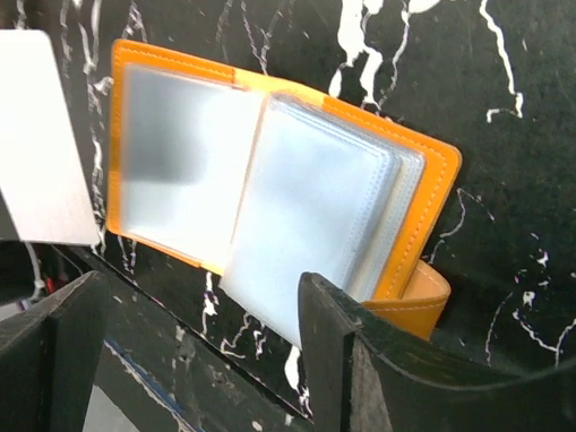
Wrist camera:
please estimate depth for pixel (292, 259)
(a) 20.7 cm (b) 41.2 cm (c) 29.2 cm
a

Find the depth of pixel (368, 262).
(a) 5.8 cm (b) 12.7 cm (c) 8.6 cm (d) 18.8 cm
d

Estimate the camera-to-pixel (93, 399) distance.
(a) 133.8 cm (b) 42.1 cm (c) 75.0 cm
b

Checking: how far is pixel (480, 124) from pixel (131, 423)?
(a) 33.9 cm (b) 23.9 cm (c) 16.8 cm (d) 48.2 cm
a

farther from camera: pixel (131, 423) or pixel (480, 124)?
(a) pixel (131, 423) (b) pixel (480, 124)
a

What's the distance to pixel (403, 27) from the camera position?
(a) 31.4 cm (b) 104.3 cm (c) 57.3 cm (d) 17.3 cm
d

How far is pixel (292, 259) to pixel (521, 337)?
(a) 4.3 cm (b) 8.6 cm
b

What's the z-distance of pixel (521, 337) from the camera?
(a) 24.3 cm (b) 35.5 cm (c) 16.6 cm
c

